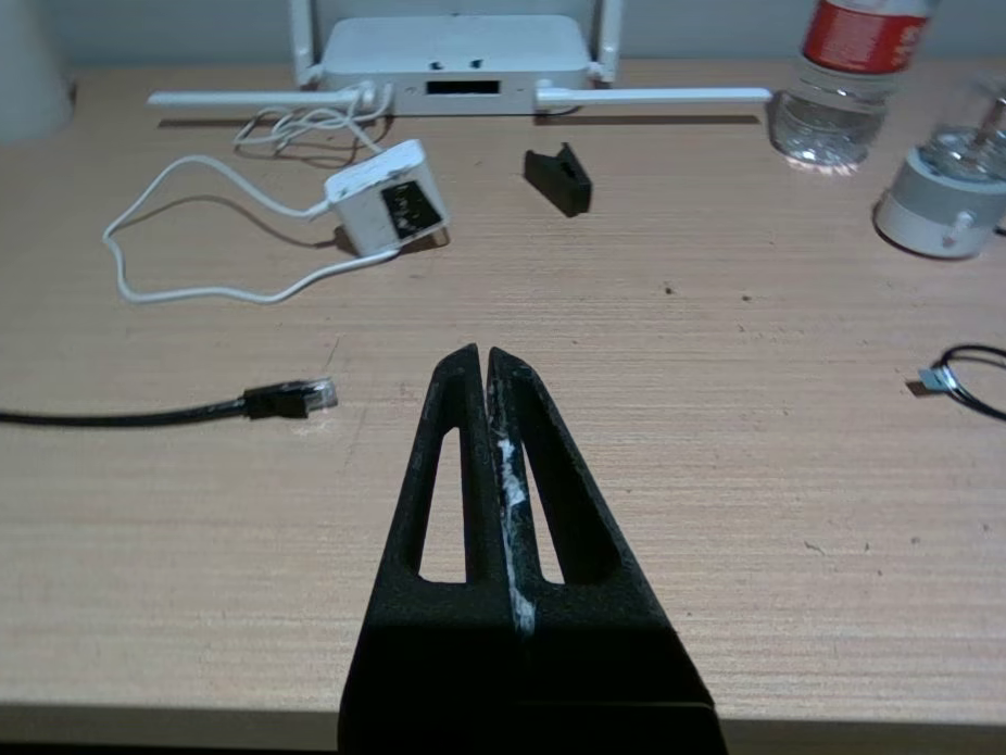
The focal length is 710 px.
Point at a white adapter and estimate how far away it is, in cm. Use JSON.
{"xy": [380, 193], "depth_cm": 39.3}
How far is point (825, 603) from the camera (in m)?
0.253
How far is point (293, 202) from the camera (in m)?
0.455
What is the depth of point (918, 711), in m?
0.225
